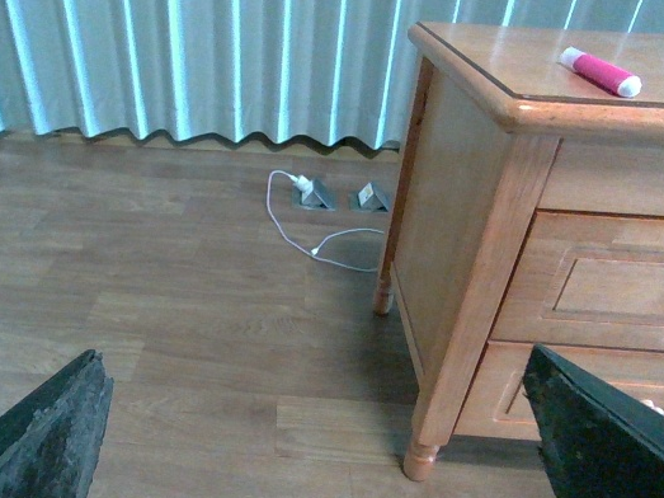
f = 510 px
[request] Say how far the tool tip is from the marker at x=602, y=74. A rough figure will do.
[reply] Around 44 centimeters
